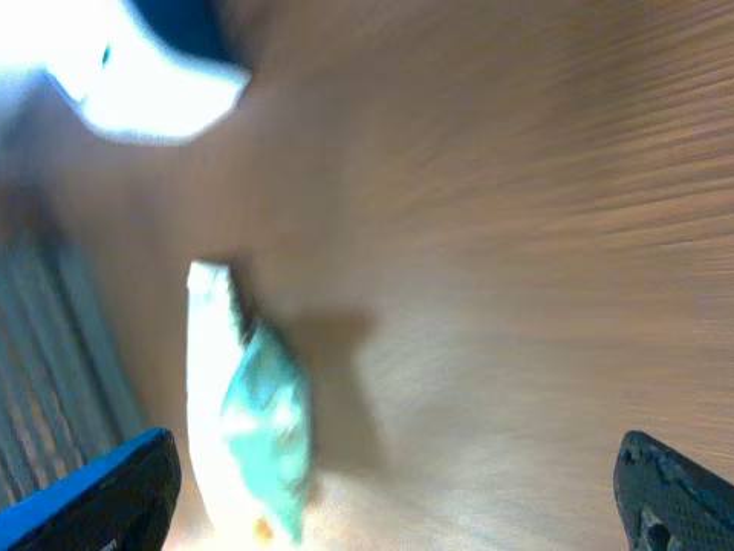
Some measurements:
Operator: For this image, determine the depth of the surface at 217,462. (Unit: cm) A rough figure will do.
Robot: 37 cm.
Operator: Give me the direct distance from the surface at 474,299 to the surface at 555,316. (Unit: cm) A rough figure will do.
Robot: It's about 4 cm.
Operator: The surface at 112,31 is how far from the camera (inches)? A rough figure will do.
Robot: It's roughly 10 in from the lens.
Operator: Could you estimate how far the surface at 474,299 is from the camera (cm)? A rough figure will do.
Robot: I'd estimate 22 cm.
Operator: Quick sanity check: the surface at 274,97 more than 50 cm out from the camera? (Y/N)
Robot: N.
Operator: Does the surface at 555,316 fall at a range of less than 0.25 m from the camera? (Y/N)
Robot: Y.
